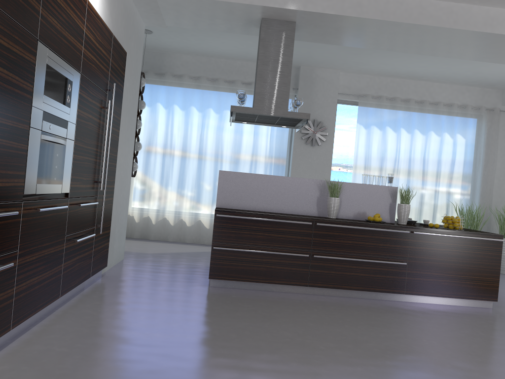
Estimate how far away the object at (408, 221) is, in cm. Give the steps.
Edge pixels: (395, 220), (416, 222)
Real size ≈ 27.2 cm
Size in pixels = √((416 - 395)² + (222 - 220)²) = 21 px
Focal length ≈ 440 px
Distance from the camera = focal length · real size / size in pixels = 440 · 27.2 / 21 = 569.9 cm
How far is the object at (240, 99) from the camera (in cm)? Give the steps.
Edge pixels: (240, 90), (243, 106)
Real size ≈ 20.5 cm
Size in pixels = √((243 - 240)² + (106 - 90)²) = 16 px
Distance from the camera = focal length · real size / size in pixels = 440 · 20.5 / 16 = 563.8 cm
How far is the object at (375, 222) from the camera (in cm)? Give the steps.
Edge pixels: (364, 221), (386, 222)
Real size ≈ 26.6 cm
Size in pixels = √((386 - 364)² + (222 - 221)²) = 22 px
Distance from the camera = focal length · real size / size in pixels = 440 · 26.6 / 22 = 532.0 cm
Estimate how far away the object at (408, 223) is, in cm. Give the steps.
Edge pixels: (395, 221), (416, 223)
Real size ≈ 26.8 cm
Size in pixels = √((416 - 395)² + (223 - 221)²) = 21 px
Distance from the camera = focal length · real size / size in pixels = 440 · 26.8 / 21 = 561.5 cm
